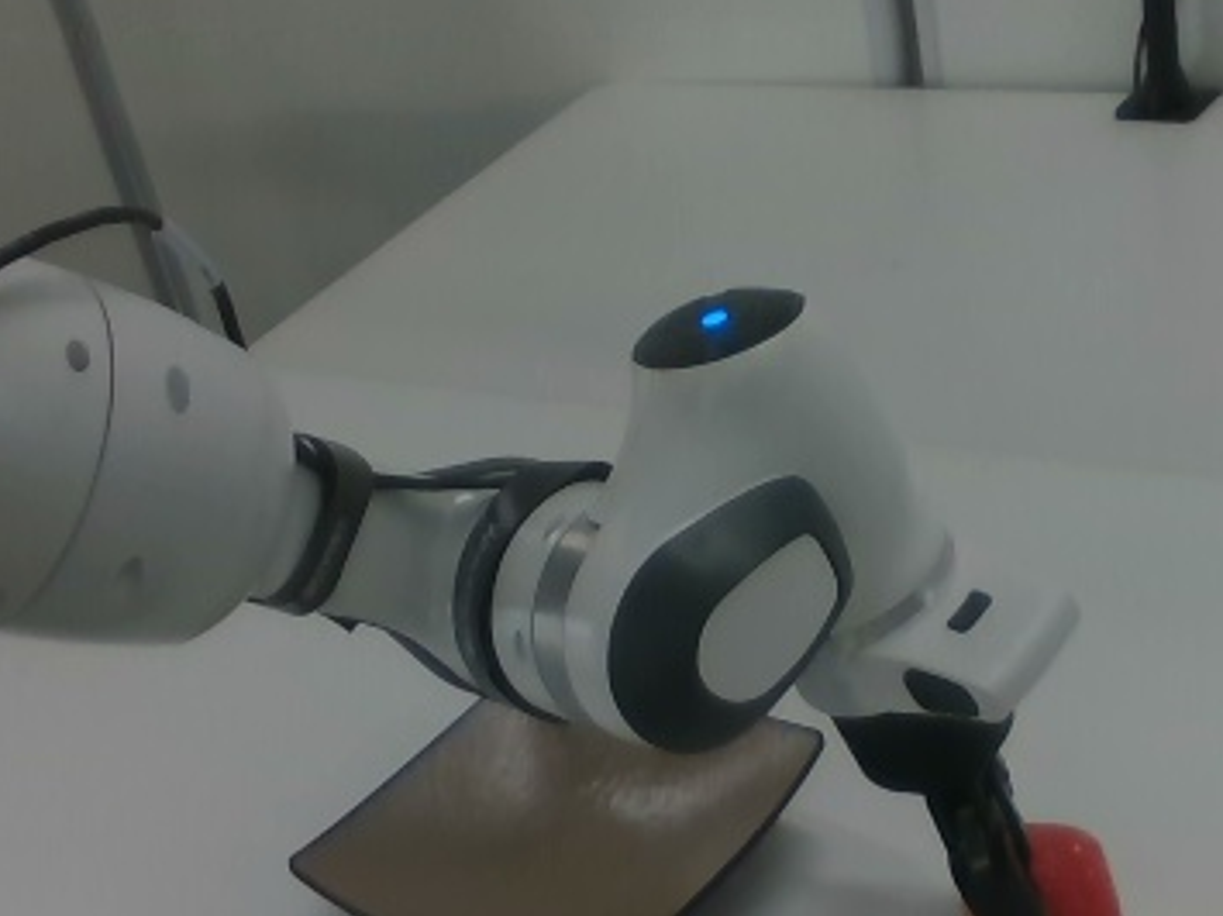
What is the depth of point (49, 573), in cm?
59.0
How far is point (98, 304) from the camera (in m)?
0.604
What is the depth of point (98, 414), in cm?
58.5
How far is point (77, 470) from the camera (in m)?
0.581
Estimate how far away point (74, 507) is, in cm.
58.3
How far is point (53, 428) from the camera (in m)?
0.575
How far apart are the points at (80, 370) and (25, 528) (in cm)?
4.7
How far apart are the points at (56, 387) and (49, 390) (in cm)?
0.2
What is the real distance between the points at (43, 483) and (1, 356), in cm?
3.6
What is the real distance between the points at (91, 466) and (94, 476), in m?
0.003
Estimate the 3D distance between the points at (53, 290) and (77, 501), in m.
0.062
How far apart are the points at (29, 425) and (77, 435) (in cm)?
1.4
